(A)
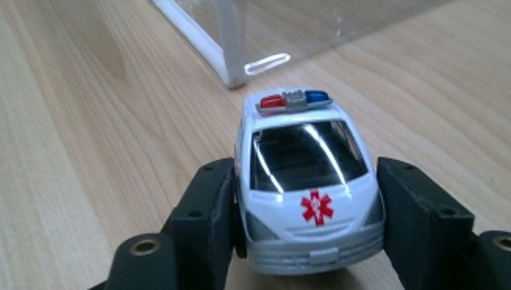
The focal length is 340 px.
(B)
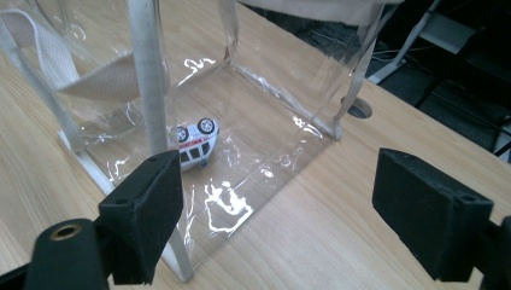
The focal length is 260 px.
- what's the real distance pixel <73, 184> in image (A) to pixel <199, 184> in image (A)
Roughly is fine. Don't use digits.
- Nine centimetres.
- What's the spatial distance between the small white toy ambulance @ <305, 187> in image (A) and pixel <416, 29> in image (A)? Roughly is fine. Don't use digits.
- Seventeen centimetres.
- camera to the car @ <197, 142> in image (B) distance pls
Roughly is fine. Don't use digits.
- Twenty-five centimetres.
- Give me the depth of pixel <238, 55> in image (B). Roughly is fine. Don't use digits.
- Forty-two centimetres.
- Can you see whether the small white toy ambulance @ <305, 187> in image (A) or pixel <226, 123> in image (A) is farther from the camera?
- Pixel <226, 123> in image (A).
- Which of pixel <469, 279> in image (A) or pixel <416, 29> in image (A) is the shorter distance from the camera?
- Pixel <469, 279> in image (A).
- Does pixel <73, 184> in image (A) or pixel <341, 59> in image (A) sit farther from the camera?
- Pixel <341, 59> in image (A).
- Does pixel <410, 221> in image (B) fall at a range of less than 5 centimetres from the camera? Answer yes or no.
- No.
